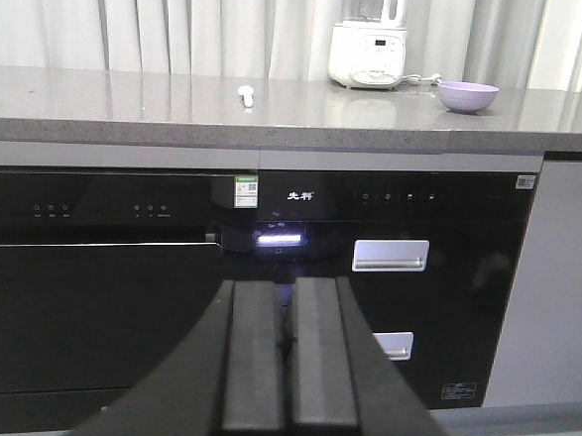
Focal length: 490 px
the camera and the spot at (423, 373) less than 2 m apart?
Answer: Yep
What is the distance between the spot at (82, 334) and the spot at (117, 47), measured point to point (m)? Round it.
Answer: 0.8 m
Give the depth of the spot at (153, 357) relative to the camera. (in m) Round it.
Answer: 1.1 m
